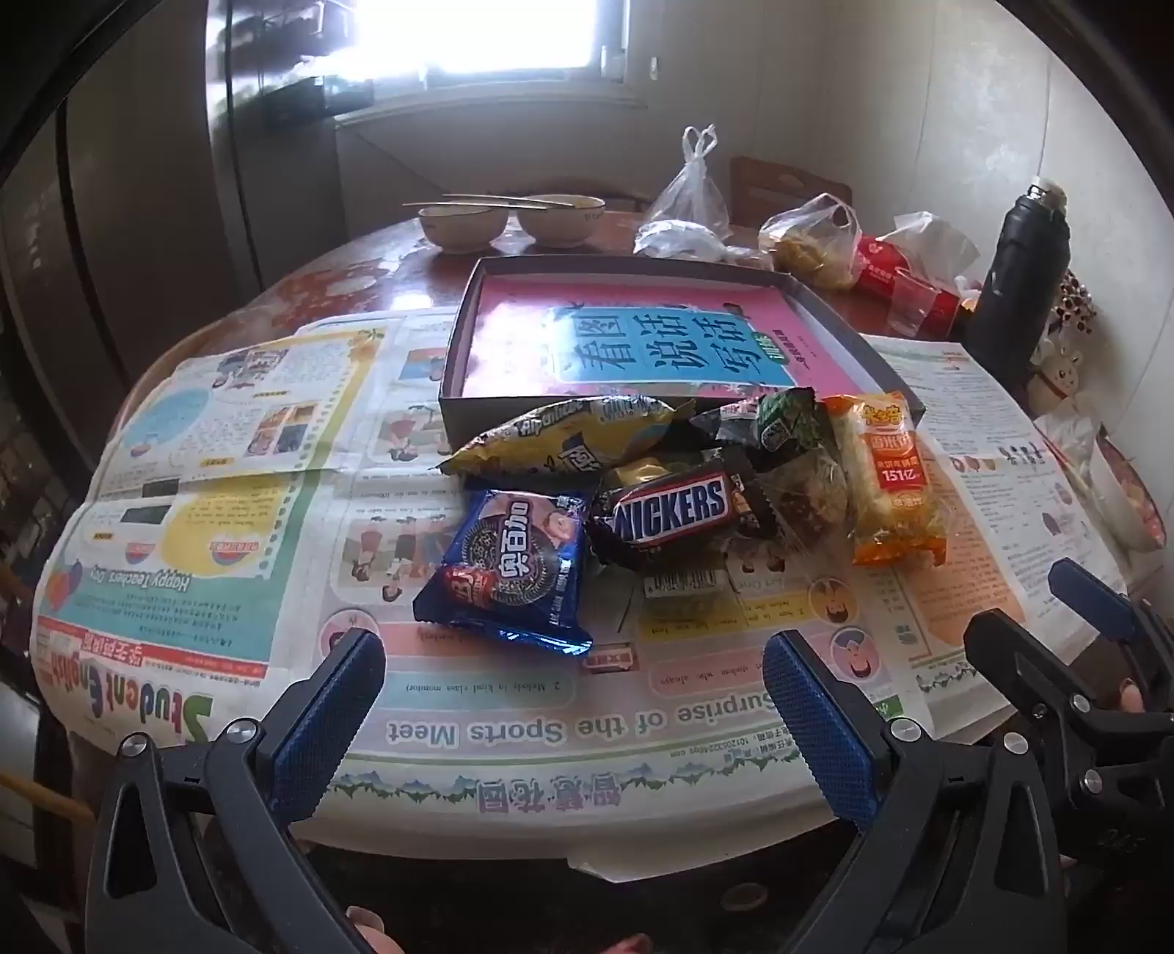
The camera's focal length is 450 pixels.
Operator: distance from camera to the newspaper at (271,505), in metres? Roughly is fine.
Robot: 0.21 metres
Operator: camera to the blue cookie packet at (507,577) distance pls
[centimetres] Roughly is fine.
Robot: 16 centimetres
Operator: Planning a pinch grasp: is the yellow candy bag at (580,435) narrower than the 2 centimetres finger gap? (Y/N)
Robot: N
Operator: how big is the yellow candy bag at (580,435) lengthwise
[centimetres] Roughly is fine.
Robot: 9 centimetres
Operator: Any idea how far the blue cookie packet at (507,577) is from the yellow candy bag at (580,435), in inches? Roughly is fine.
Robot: 3 inches
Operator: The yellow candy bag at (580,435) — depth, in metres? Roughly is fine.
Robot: 0.20 metres
